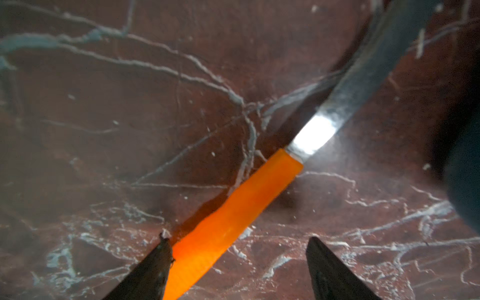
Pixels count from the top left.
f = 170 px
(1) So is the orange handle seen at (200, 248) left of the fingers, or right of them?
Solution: Left!
